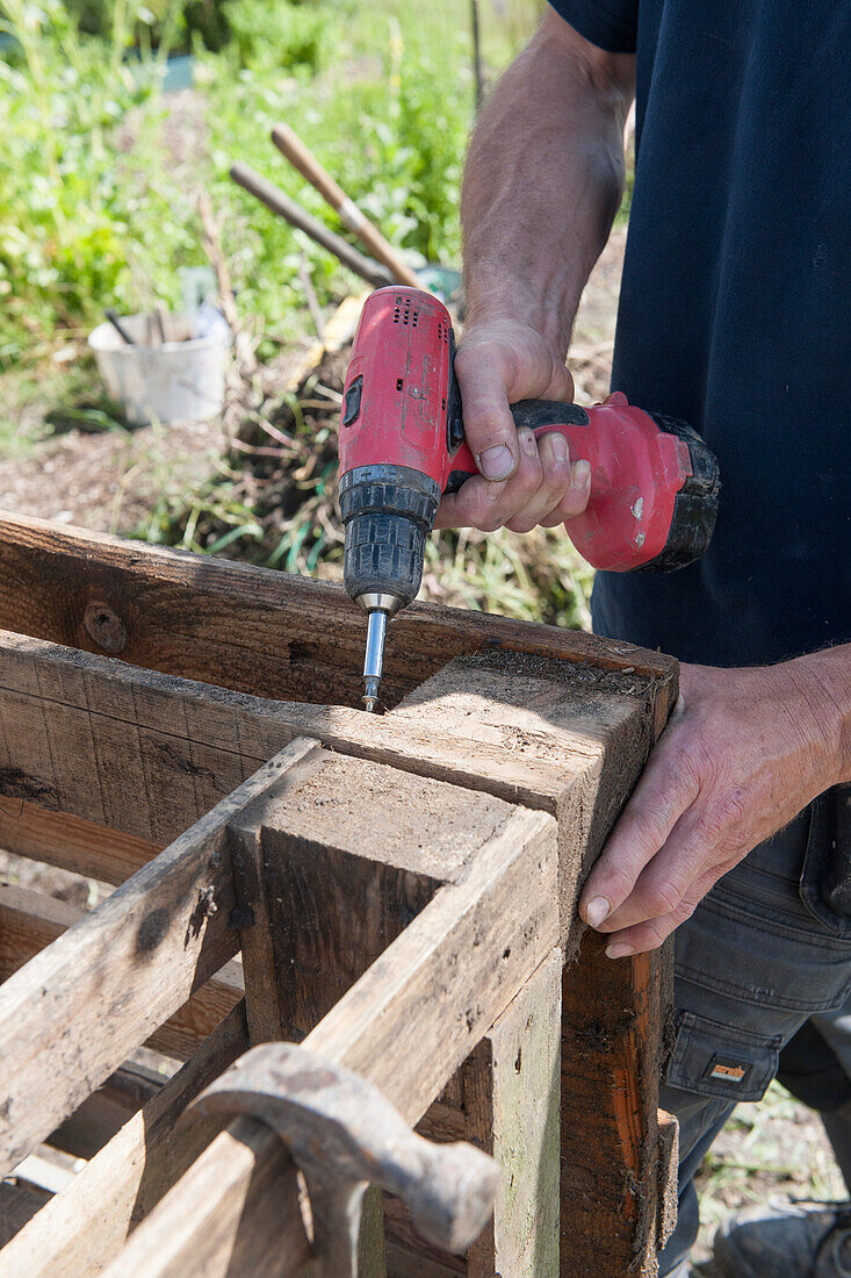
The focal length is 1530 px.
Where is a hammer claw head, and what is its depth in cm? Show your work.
Location: (357, 1142)
Edges: (229, 1069), (487, 1219)
Apparent size = sqrt((487 - 229)**2 + (1219 - 1069)**2) = 298 px
Real size ~ 13.0 cm
Depth = focal length * real size / apparent size = 1530 * 13.0 / 298 = 66.7 cm
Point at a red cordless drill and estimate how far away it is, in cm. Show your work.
Location: (435, 460)
Edges: (340, 442), (715, 502)
Apparent size = sqrt((715 - 340)**2 + (502 - 442)**2) = 380 px
Real size ~ 26.3 cm
Depth = focal length * real size / apparent size = 1530 * 26.3 / 380 = 105.9 cm
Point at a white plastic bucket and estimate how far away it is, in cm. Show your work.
Location: (164, 370)
Edges: (96, 359), (224, 380)
Apparent size = sqrt((224 - 96)**2 + (380 - 359)**2) = 130 px
Real size ~ 23.6 cm
Depth = focal length * real size / apparent size = 1530 * 23.6 / 130 = 277.8 cm
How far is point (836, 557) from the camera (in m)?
1.122
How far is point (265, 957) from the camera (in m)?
0.849
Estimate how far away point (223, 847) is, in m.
0.810
